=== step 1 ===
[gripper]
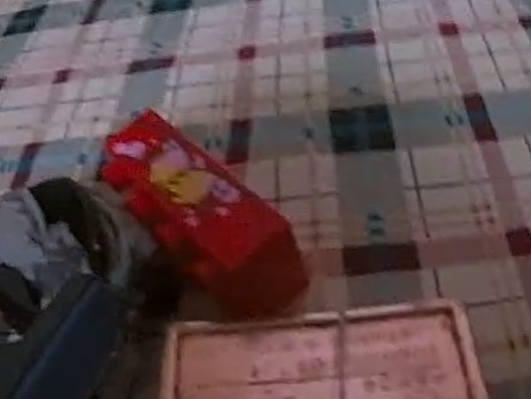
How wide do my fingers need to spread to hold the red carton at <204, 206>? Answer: 2.7 centimeters.
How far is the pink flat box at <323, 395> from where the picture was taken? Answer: 12.4 centimeters.
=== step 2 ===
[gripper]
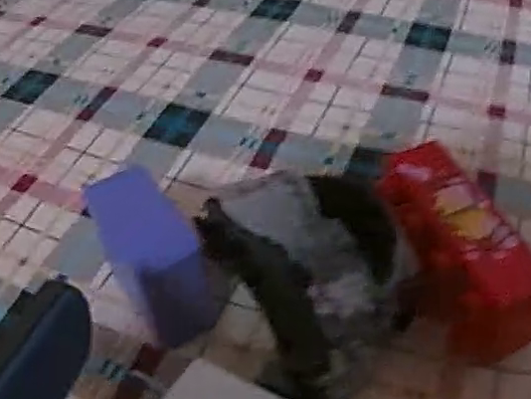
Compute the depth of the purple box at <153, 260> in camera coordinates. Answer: 14.4 centimeters.
